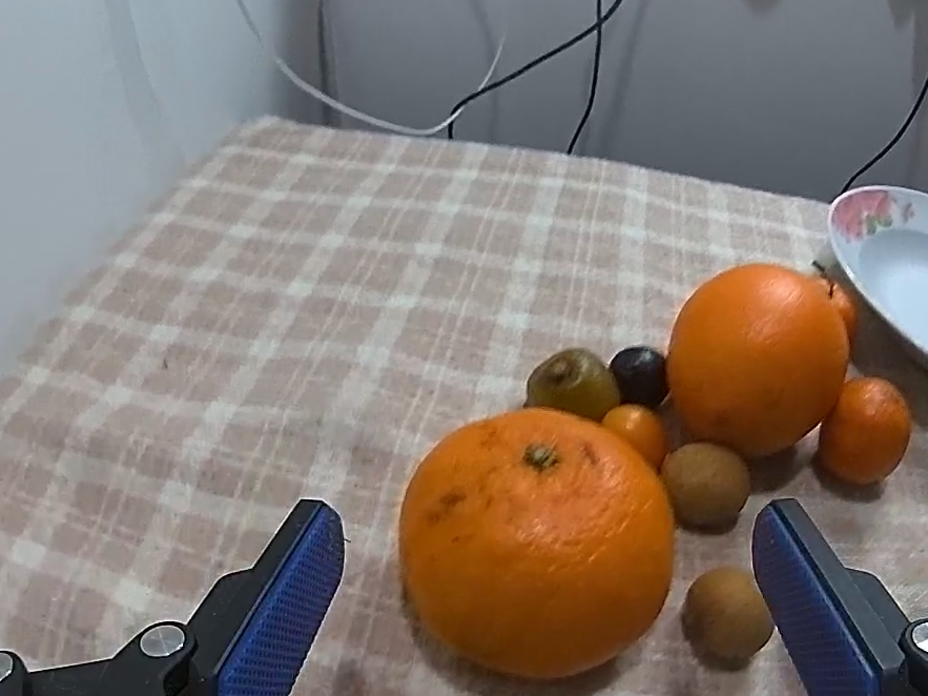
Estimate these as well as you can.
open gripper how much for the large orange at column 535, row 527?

6.9 cm

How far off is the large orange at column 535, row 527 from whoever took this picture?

Around 14.1 cm.

